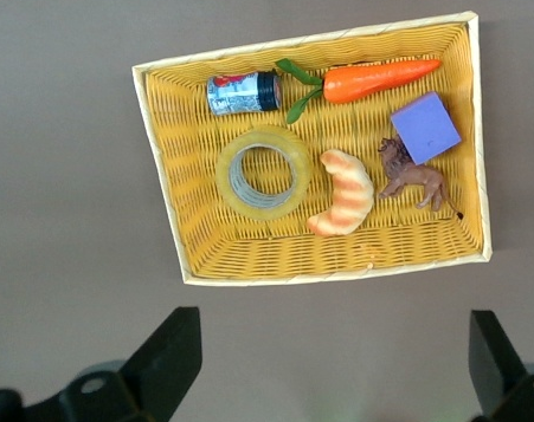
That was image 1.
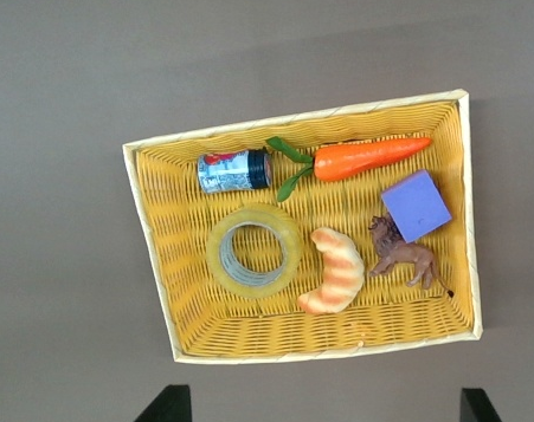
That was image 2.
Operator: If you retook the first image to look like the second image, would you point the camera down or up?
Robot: Up
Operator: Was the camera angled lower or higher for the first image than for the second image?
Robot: Lower
